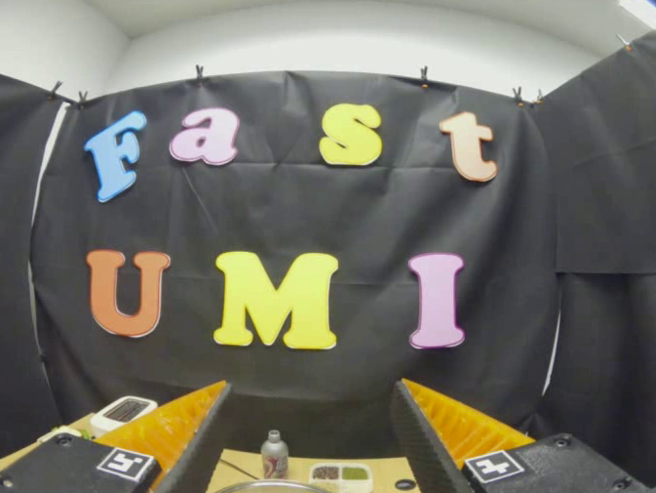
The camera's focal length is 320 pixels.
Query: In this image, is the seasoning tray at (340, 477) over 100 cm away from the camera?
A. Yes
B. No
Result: B
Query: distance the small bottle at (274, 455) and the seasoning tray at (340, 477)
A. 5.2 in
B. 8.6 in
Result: B
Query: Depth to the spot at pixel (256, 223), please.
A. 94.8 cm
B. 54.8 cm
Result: A
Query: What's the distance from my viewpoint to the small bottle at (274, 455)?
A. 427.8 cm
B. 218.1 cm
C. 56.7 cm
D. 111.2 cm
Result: C
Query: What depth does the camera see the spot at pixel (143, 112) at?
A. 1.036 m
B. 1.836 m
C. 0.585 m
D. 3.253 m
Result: A
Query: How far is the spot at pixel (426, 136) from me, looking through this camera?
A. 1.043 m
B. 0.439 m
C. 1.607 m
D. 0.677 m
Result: A
